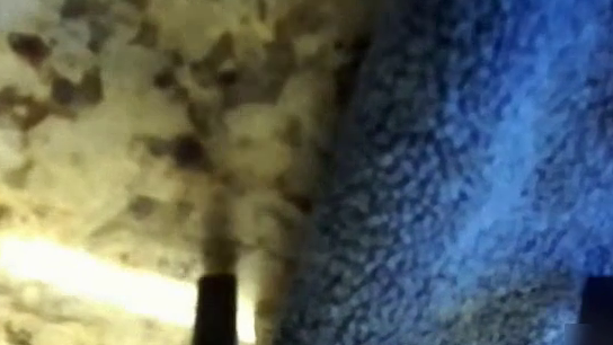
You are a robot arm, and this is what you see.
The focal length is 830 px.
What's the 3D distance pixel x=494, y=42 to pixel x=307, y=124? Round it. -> Best guess: 4 centimeters.
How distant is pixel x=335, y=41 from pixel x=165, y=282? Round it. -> About 6 centimeters, straight-line.
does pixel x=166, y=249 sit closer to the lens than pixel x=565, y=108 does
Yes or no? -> No
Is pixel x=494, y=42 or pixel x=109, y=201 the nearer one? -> Pixel x=494, y=42, I think.
